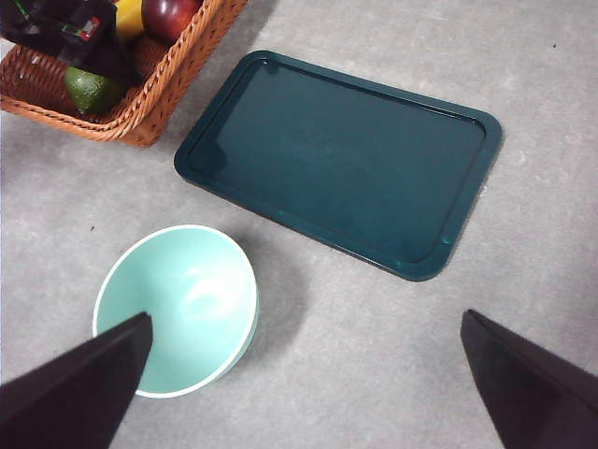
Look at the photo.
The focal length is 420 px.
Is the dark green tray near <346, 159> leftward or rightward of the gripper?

right

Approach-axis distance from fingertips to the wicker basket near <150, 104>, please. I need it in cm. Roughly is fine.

approximately 28 cm

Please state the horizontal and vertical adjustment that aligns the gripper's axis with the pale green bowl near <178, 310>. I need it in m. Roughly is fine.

left 0.10 m; down 0.12 m

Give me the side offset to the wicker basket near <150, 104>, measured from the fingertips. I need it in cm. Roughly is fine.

left 14 cm

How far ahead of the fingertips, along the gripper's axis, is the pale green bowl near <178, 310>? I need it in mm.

approximately 191 mm

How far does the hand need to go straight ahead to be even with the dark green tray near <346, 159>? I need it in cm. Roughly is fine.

approximately 27 cm

